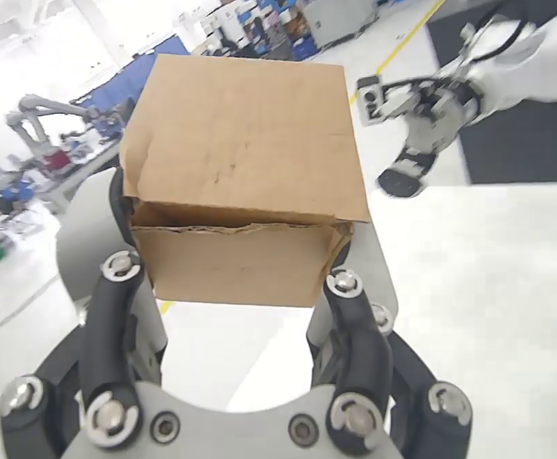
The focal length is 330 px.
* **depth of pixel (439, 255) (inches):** 25.4
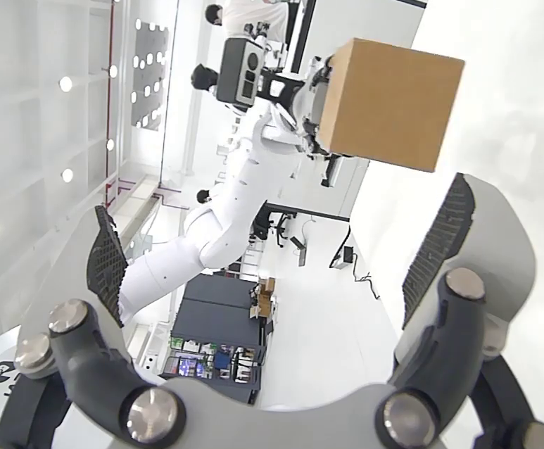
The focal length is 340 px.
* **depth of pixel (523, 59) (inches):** 14.7
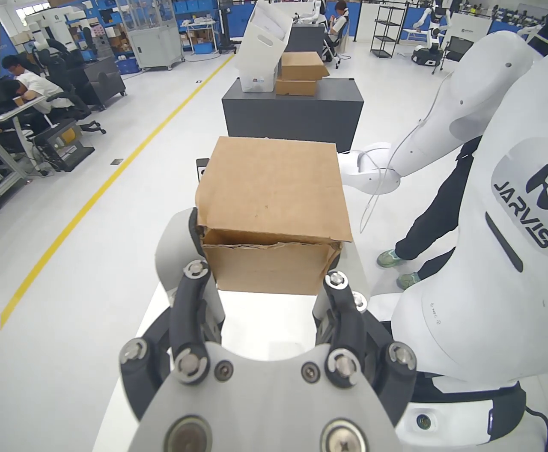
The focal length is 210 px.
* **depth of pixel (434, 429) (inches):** 24.1
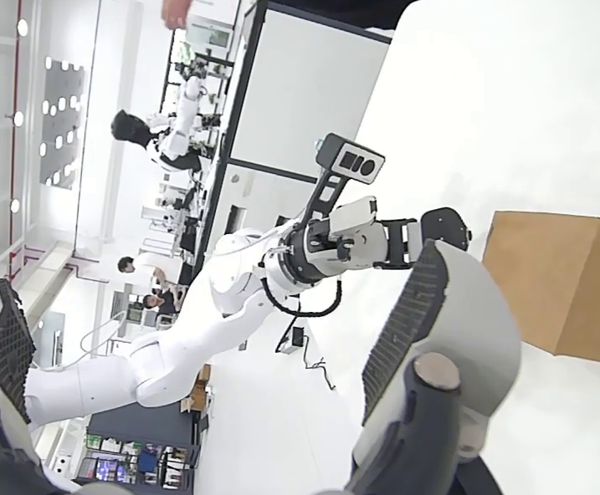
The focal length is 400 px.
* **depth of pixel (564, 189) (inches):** 14.6
